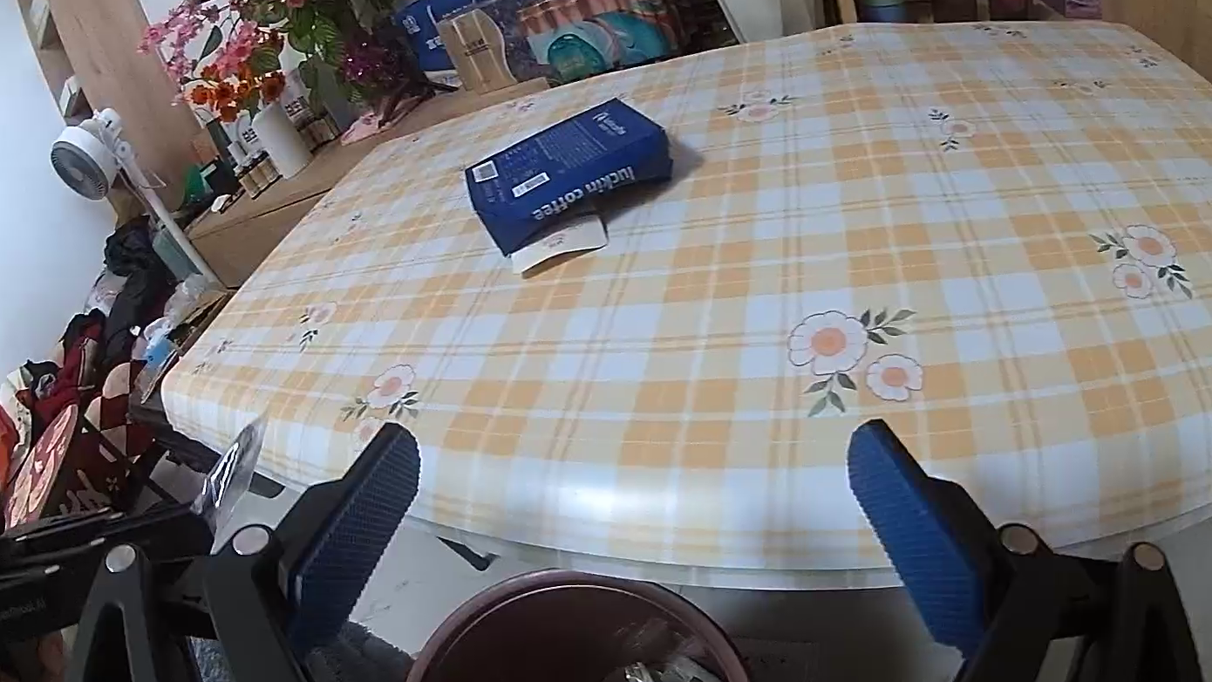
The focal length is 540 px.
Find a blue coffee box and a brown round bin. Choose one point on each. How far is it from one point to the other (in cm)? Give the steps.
Blue coffee box: pixel (608, 146), depth ≈ 38.9 cm
Brown round bin: pixel (545, 635), depth ≈ 38.6 cm
Gap across the image ≈ 40.9 cm
Depth gap = 38.9 − 38.6 = 0.3 cm
Straight-line distance = √(gap across the image² + depth gap²) = √(40.9² + 0.3²) = 40.9 cm
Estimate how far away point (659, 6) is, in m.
0.646
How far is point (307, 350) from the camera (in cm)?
39.9
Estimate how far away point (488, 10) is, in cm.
83.6
